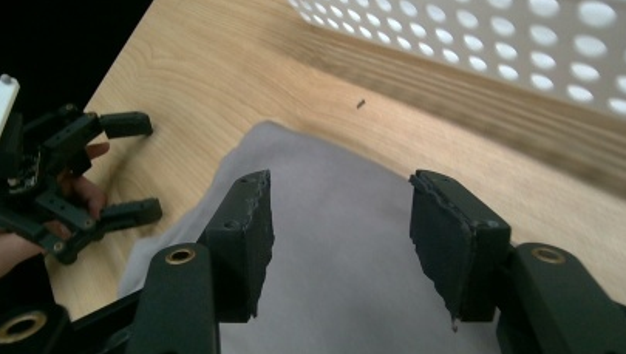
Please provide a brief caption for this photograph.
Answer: Robot gripper above a tabletop
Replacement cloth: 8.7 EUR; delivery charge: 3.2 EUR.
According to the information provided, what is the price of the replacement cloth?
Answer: 8.7 EUR
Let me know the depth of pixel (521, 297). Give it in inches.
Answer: 2.4
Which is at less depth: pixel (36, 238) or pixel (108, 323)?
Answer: pixel (108, 323)
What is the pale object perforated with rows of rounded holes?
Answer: A plastic basket
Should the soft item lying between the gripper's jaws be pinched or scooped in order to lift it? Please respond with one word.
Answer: Pinched
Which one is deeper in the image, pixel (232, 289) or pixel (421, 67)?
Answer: pixel (421, 67)
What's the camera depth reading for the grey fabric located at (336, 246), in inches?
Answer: 6.2
